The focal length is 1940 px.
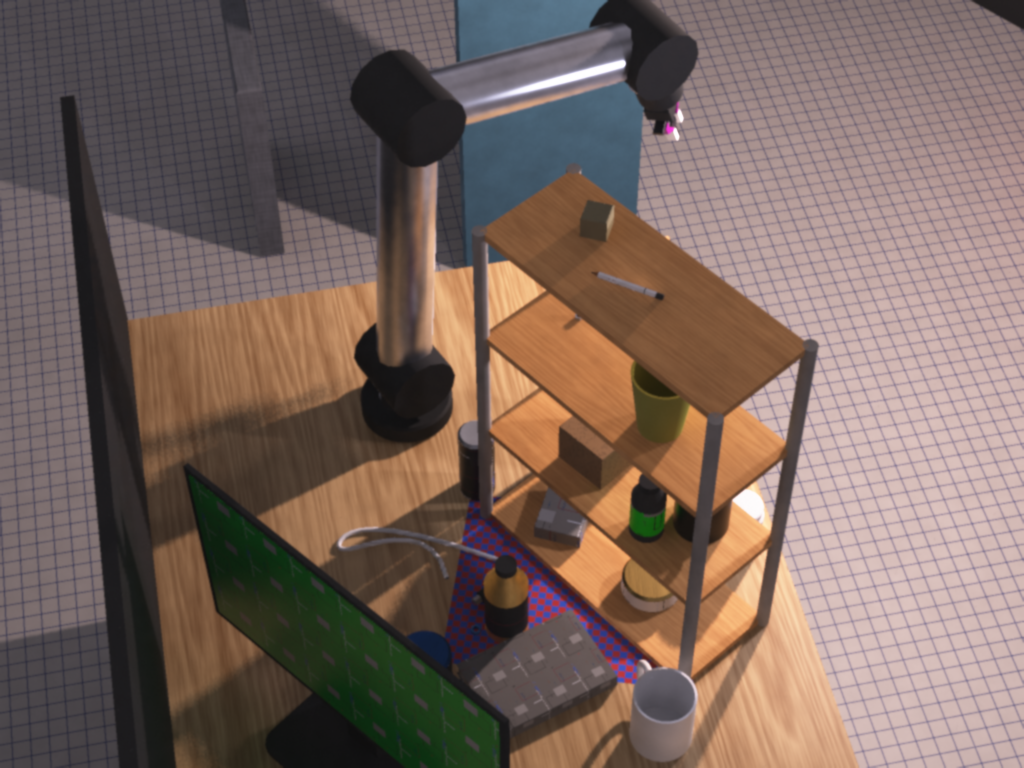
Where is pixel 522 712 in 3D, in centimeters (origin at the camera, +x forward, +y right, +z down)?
(260.9, 1.4, 44.2)

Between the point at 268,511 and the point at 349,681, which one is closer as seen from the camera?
the point at 349,681

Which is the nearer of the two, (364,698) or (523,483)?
(364,698)

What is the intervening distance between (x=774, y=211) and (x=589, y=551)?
180.2 cm

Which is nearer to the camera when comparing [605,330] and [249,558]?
[605,330]

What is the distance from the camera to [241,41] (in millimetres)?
4040

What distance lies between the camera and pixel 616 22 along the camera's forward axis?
264.9cm

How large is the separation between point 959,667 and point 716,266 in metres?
1.098

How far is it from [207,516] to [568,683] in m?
0.554

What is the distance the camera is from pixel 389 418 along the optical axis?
2.914m

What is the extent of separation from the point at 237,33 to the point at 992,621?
6.362 ft

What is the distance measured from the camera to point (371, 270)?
429.5 cm

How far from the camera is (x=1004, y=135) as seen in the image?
455.8 cm

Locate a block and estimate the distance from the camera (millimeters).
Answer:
[596,220], 2346 millimeters

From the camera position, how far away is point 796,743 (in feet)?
8.540

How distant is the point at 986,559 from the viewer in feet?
12.465

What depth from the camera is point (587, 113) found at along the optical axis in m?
3.987

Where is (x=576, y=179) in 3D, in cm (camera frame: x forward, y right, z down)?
(243.9, 8.1, -25.7)
